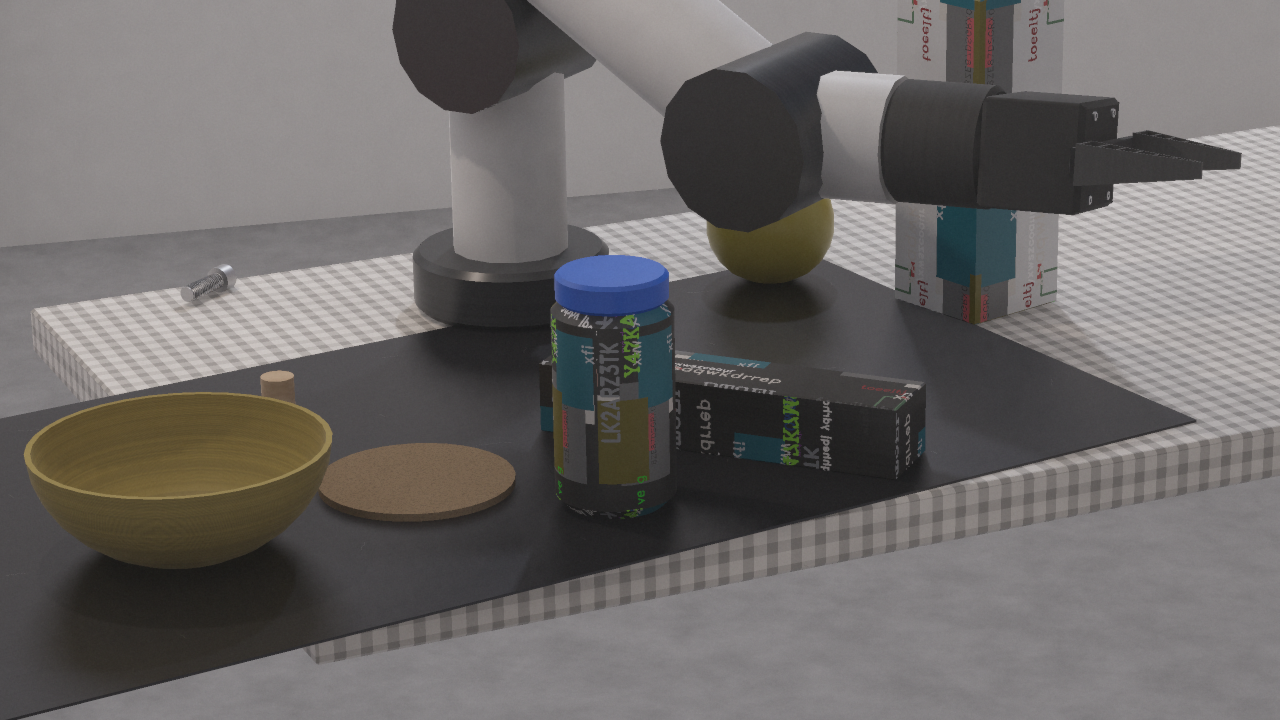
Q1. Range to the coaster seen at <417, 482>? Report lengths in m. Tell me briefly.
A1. It's 1.68 m away.

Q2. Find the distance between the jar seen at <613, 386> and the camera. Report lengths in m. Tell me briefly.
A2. 1.61 m.

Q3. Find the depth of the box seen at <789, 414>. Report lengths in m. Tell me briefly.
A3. 1.70 m.

